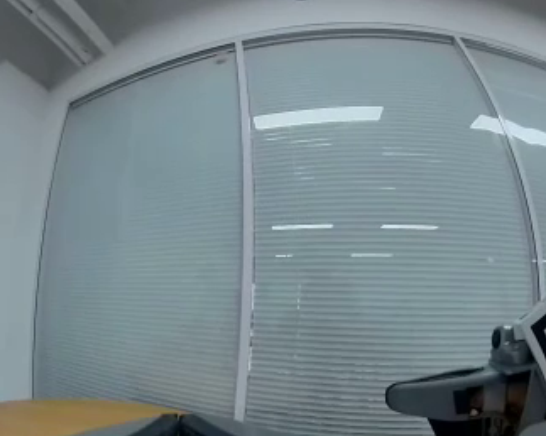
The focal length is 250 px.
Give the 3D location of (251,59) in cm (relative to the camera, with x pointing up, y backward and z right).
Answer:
(78.7, -126.6, -6.3)

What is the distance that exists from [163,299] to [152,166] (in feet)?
2.015

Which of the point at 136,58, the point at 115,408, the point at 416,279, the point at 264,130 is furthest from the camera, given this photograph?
the point at 136,58

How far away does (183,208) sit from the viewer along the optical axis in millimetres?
995

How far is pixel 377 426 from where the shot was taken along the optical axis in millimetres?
671

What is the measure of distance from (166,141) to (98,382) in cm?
114.3

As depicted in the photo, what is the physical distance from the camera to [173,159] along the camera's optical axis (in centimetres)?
109.1

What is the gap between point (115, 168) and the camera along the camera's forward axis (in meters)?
1.112

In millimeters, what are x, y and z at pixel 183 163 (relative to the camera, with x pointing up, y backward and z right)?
(250, -1078, -368)

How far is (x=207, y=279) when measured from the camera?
2.883ft

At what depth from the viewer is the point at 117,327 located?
81.6 cm

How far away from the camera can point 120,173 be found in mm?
1098

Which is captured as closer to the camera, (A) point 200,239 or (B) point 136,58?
(A) point 200,239

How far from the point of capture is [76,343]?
786mm

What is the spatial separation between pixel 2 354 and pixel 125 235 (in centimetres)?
93.0

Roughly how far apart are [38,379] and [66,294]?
0.502 metres

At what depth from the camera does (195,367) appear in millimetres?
756

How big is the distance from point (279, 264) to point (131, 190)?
0.738m

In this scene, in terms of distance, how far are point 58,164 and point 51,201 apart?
0.254 m

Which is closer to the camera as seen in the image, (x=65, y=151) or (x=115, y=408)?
(x=115, y=408)

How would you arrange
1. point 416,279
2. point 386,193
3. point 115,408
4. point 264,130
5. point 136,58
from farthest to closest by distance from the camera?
point 136,58 > point 264,130 > point 386,193 > point 416,279 > point 115,408

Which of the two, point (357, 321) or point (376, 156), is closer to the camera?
point (357, 321)

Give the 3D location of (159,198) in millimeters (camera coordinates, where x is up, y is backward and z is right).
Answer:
(99, -1023, -464)
